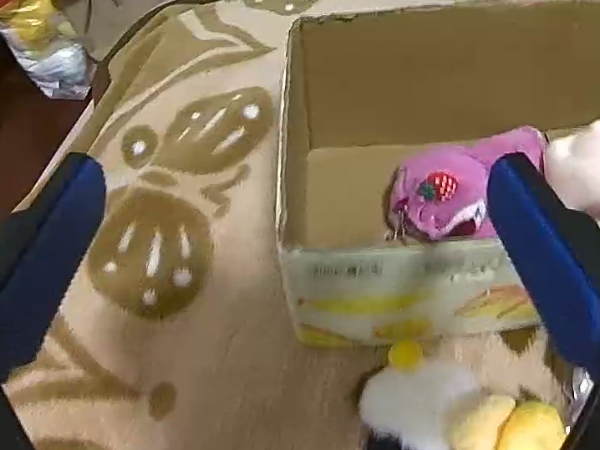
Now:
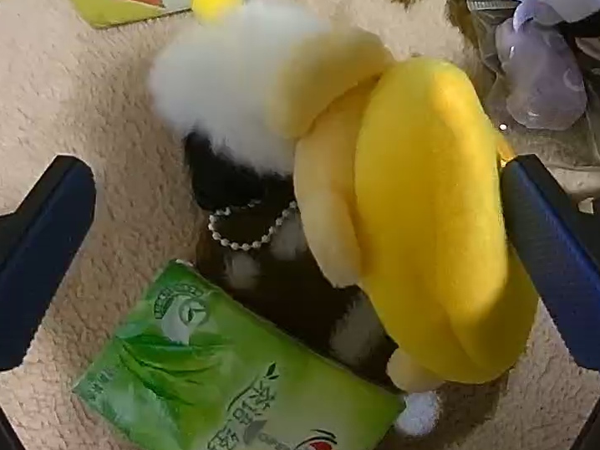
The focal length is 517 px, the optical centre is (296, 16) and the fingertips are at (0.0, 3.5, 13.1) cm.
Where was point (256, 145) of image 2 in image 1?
[433, 449]
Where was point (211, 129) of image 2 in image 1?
[403, 436]
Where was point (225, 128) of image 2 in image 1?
[413, 437]
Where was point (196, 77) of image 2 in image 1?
[403, 411]
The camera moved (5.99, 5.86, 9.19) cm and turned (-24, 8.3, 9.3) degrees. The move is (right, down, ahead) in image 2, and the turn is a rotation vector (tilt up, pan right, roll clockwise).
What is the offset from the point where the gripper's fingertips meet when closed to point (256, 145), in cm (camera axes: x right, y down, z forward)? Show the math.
Same point in image 1: (433, 449)
Lens distortion: too large to triangulate
Depth by eye ≈ 11.9 cm
Right of the camera = (x − centre x) × depth ÷ focal length = (256 − 296) × 11.9 ÷ 517 = -0.9 cm
Down from the camera = (y − centre y) × depth ÷ focal length = (145 − 16) × 11.9 ÷ 517 = 3.0 cm
Offset = (right, down, depth) − fingertips = (-0.9, 3.0, 11.9) − (0.0, 3.5, 13.1) = (-0.9, -0.5, -1.2) cm
Would closing now pinch that exact spot? yes
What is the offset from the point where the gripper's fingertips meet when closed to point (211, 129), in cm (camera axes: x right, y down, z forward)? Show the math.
Same point in image 1: (403, 436)
Lens distortion: too large to triangulate
Depth by eye ≈ 12.4 cm
Right of the camera = (x − centre x) × depth ÷ focal length = (211 − 296) × 12.4 ÷ 517 = -2.0 cm
Down from the camera = (y − centre y) × depth ÷ focal length = (129 − 16) × 12.4 ÷ 517 = 2.7 cm
Offset = (right, down, depth) − fingertips = (-2.0, 2.7, 12.4) − (0.0, 3.5, 13.1) = (-2.0, -0.8, -0.7) cm
Would closing now pinch that exact spot? maybe
